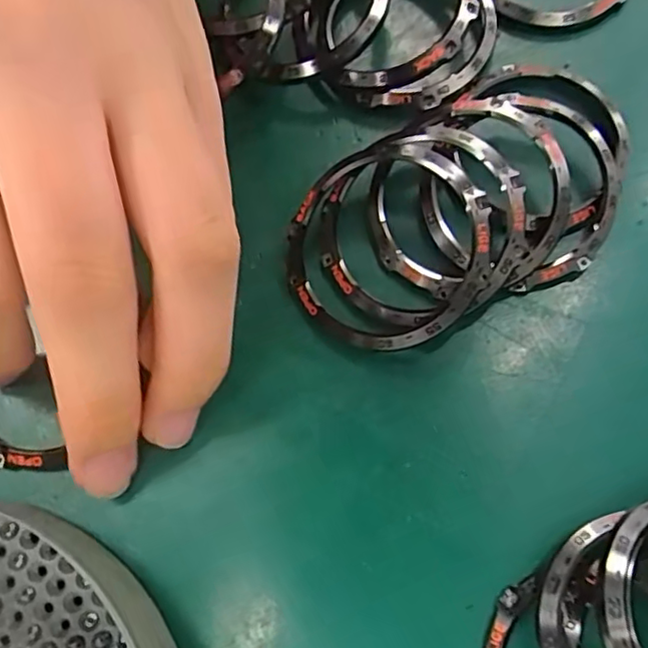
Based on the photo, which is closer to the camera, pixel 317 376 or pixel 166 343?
pixel 166 343

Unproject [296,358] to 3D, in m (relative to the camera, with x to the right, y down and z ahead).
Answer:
(-0.006, 0.008, 0.142)

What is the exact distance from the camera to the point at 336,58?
0.532 feet

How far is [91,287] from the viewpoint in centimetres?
10.8

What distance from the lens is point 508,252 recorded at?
5.14 inches

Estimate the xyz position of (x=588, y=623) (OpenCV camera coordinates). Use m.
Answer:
(0.052, 0.058, 0.105)

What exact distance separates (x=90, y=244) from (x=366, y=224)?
66mm

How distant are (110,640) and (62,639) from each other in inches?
0.39

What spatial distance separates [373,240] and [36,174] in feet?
0.24

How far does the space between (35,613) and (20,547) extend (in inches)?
0.55

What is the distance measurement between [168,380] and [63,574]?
47 millimetres

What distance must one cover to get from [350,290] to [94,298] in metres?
0.06

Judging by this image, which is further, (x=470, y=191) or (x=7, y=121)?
(x=470, y=191)

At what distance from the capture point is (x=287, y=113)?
169mm

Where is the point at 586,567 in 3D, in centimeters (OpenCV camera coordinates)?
(5.1, 4.7, 10.5)

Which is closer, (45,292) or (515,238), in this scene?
(45,292)

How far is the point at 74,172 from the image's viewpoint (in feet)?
0.34

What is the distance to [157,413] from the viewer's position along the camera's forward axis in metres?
0.12

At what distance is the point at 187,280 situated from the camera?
112 mm

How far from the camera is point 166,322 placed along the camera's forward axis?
11.6cm

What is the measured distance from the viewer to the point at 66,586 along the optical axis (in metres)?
0.12
